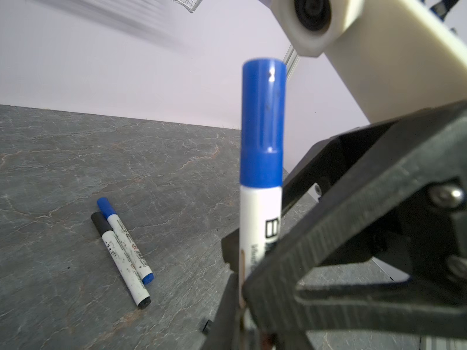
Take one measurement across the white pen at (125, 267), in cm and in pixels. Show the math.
True size: about 13.5 cm
Edges: (96, 212), (146, 306)
Apparent size = sqrt((146 - 96)^2 + (306 - 212)^2) = 106 px
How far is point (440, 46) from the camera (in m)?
0.062
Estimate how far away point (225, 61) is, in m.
0.579
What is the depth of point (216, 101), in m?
0.633
